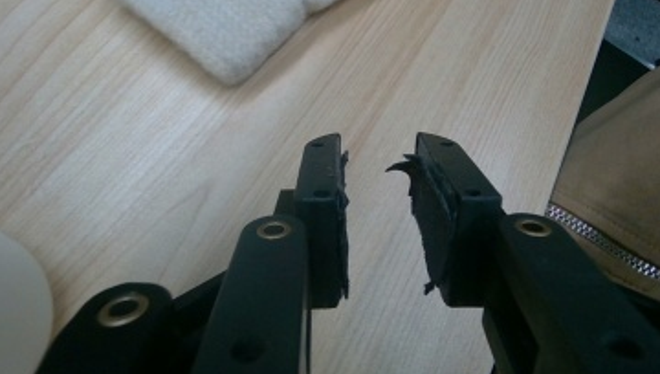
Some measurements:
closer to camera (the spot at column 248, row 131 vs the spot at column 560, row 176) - the spot at column 248, row 131
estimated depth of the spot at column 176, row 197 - 152mm
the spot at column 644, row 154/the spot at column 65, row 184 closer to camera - the spot at column 65, row 184
